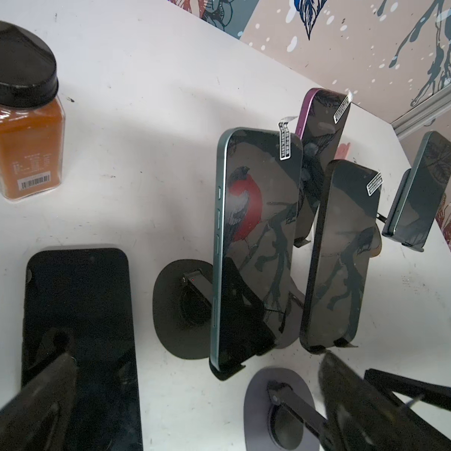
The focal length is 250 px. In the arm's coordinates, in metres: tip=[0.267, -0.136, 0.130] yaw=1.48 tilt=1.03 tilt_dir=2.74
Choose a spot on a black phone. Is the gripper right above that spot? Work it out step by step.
Black phone: pixel (77, 297)
Spot straight below the gripper: (120, 365)
Offset right in the picture: about -0.037 m
Offset up in the picture: about 0.041 m
Picture right, in the arm's axes = (cos(yaw), sin(yaw)) = (cos(1.48), sin(1.48)) = (0.091, 0.996)
Picture up, in the arm's axes = (-sin(yaw), cos(yaw)) = (-0.996, 0.091)
Move = offset right * picture right + offset up * picture up = -0.037 * (0.091, 0.996) + 0.041 * (-0.996, 0.091) = (-0.044, -0.033) m
Target = tip + move = (0.267, -0.136) + (-0.044, -0.033) = (0.223, -0.169) m
Distance to move = sqrt((-0.044)^2 + (-0.033)^2) = 0.055 m
Lined up (within 0.02 m)? 0.055 >= 0.02, so no
